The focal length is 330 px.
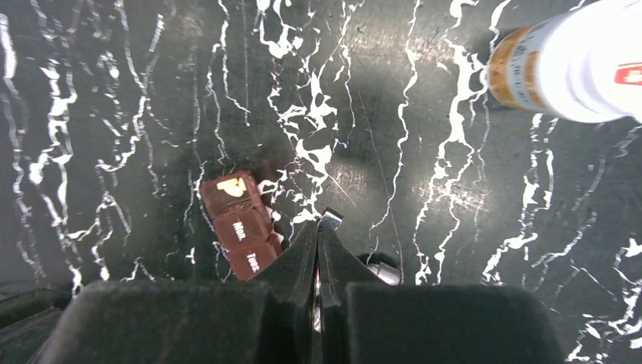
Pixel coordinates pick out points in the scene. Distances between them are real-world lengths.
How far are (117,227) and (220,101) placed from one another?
15.9 centimetres

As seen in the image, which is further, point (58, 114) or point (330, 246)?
point (58, 114)

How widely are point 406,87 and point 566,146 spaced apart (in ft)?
0.381

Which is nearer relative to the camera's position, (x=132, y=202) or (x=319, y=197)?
(x=319, y=197)

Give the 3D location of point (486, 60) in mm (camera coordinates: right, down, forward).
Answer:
(108, -82, 213)

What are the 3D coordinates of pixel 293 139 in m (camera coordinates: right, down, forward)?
(-0.021, -0.034, 0.250)

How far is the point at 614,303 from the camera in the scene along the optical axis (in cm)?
25.1

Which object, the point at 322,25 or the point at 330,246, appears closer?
the point at 330,246

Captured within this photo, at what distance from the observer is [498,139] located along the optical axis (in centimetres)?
22.7

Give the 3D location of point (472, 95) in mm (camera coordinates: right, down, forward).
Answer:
(102, -61, 221)

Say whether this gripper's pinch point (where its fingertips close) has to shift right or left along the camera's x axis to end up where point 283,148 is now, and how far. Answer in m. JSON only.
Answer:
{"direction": "left", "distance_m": 0.027}

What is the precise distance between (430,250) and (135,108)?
0.261 meters

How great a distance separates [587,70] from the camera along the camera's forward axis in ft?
0.396

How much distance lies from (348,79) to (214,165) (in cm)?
12.6

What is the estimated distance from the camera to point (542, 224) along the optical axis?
0.241m

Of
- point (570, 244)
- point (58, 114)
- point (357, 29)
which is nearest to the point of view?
point (357, 29)

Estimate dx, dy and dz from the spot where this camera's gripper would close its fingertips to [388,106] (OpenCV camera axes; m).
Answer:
(0.049, -0.075, 0.083)

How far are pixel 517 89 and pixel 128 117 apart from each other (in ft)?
0.907

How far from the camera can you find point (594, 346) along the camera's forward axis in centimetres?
26.5

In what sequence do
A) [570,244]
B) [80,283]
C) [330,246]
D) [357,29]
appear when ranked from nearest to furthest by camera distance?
[330,246] → [357,29] → [570,244] → [80,283]

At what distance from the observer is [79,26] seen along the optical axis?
0.247m

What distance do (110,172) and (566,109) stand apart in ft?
1.061

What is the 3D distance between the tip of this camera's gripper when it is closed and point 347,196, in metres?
0.110

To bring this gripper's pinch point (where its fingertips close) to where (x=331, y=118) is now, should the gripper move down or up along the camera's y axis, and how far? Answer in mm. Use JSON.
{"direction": "up", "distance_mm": 68}

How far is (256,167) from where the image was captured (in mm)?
261

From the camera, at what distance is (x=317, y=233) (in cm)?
12.4

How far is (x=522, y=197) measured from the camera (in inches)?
9.32
